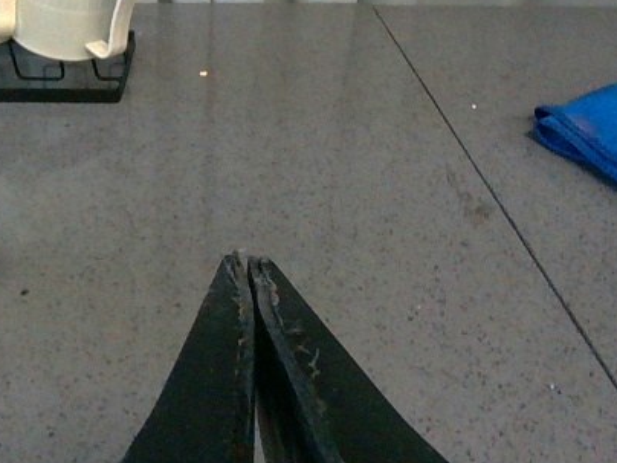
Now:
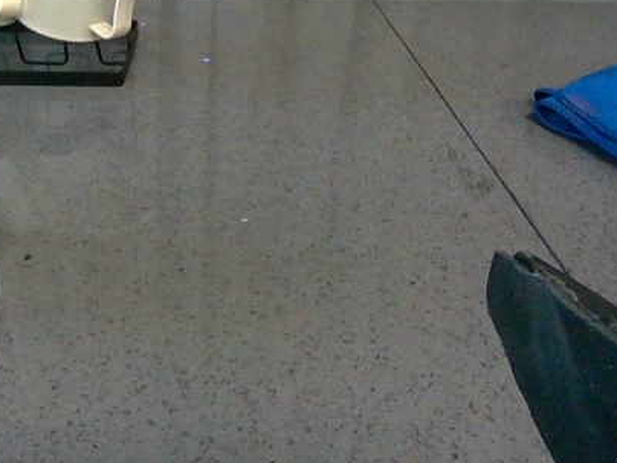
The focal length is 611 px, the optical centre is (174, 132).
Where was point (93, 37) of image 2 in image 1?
[89, 56]
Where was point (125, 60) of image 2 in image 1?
[122, 75]
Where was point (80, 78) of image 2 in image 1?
[76, 95]
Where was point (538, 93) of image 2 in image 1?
[538, 111]
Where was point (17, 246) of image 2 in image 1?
[14, 280]
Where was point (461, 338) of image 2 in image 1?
[459, 379]
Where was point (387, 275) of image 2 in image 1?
[385, 310]
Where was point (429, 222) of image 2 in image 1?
[428, 251]
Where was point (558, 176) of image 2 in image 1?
[557, 200]
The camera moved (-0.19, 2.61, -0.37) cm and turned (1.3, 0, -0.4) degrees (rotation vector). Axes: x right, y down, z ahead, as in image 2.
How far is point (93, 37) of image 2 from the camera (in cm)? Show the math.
Match in image 1: (89, 56)
Lens distortion: small
Without the rotation = (89, 56) rotated by (-1.3, 0, 0.4) degrees = (90, 69)
Shift in y = 69 - 37 = 32 px
Pixels from centre = 69 - 132 = -63 px
Depth = (focal length · move down - pixels from centre · move ahead) / shift = (611 · 2.61 - (-63) · (-0.37)) / 32 = (1594.71 - 23.31) / 32 = 1571.4 / 32 = 49.1 cm
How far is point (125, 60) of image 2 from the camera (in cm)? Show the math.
Match in image 1: (122, 75)
Lens distortion: small
Without the rotation = (122, 75) rotated by (-1.3, 0, 0.4) degrees = (122, 89)
Shift in y = 89 - 60 = 29 px
Pixels from centre = 89 - 132 = -43 px
Depth = (focal length · move down - pixels from centre · move ahead) / shift = (611 · 2.61 - (-43) · (-0.37)) / 29 = (1594.71 - 15.91) / 29 = 1578.8 / 29 = 54.4 cm
